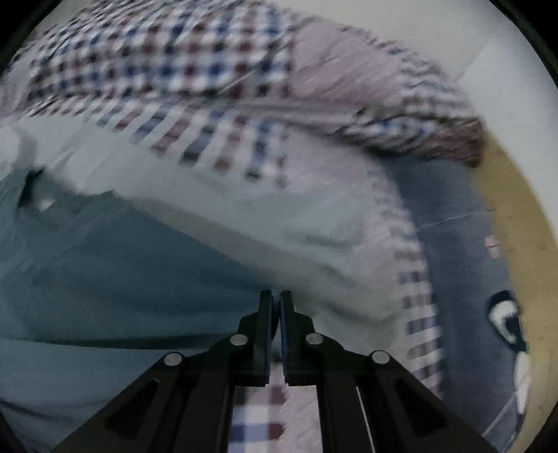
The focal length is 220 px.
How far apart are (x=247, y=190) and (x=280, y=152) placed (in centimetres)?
14.5

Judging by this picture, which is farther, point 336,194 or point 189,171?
point 336,194

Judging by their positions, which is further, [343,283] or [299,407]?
[343,283]

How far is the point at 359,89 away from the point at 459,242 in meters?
0.406

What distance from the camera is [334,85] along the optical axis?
32.4 cm

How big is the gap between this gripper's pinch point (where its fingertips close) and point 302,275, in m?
0.111

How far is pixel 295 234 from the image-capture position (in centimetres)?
26.0

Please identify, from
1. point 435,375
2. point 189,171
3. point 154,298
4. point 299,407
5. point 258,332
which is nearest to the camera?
point 258,332

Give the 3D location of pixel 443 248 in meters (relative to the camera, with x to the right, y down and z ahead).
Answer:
(0.389, 0.019, 0.384)

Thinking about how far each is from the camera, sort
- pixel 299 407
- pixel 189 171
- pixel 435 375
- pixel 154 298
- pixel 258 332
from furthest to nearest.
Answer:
pixel 435 375 > pixel 189 171 > pixel 299 407 > pixel 154 298 > pixel 258 332

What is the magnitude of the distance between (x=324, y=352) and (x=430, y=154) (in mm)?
645

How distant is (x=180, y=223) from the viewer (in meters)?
0.209

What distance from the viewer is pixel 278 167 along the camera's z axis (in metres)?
0.339

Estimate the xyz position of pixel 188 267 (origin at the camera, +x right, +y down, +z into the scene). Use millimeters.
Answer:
(-80, 24, 186)

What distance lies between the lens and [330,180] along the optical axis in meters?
0.378

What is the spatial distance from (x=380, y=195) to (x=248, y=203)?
0.344 meters

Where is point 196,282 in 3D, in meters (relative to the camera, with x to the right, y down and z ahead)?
(-0.072, 0.038, 0.183)

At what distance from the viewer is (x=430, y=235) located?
1.375 ft

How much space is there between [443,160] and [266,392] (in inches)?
27.93

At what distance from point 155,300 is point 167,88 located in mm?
383

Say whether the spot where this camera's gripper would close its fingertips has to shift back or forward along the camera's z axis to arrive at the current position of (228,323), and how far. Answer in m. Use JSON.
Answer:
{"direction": "forward", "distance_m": 0.047}

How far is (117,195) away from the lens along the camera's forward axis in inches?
7.42

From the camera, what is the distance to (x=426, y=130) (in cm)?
38.8

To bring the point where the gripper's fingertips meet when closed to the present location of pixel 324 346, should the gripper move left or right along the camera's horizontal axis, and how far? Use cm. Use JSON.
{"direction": "right", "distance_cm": 1.8}

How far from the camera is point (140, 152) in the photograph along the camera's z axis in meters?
0.212

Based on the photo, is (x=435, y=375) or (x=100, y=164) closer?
(x=100, y=164)

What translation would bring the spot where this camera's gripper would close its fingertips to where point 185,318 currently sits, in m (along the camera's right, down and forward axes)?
(-0.080, 0.031, 0.037)
